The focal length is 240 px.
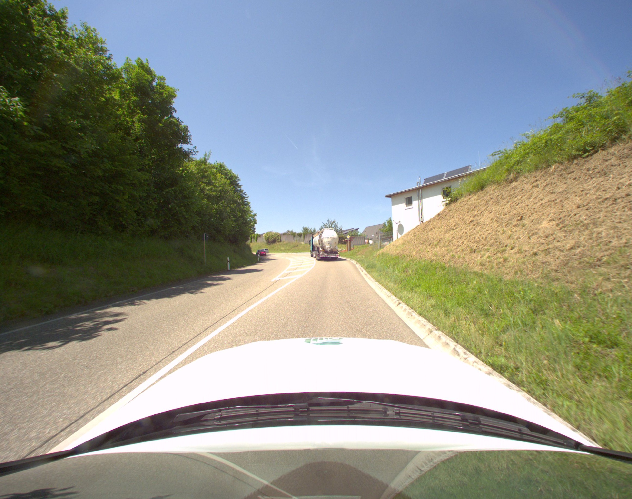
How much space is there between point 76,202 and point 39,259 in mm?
2930

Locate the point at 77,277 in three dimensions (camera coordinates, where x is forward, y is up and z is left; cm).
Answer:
(806, -100, 827)

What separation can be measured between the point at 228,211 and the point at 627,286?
28.1 meters

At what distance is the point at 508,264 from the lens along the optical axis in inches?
214

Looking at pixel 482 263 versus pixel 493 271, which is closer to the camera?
pixel 493 271

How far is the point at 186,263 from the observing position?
15518 mm

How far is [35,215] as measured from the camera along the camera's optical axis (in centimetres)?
887

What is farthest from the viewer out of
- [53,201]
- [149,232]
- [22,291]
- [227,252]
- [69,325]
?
[227,252]

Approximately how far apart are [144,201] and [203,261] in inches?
217

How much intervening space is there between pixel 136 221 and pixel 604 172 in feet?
62.9

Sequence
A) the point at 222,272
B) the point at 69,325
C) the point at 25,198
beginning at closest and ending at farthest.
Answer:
the point at 69,325
the point at 25,198
the point at 222,272

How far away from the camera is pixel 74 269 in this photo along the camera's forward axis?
8360 mm

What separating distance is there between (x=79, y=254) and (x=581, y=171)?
1605 cm

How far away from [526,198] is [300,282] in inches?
346

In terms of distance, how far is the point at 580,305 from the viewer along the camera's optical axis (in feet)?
10.8

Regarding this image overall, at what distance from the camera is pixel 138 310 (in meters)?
6.25

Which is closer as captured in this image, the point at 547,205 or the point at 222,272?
the point at 547,205

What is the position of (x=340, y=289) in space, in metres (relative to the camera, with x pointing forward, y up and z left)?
(9.30, -1.59, -0.77)

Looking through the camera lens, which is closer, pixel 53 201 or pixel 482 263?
pixel 482 263

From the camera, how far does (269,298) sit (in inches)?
299

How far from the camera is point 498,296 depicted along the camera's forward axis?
4.53 metres

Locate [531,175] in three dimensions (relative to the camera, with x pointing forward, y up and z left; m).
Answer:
(8.07, 2.45, -7.19)

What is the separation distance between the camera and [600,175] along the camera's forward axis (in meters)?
5.47
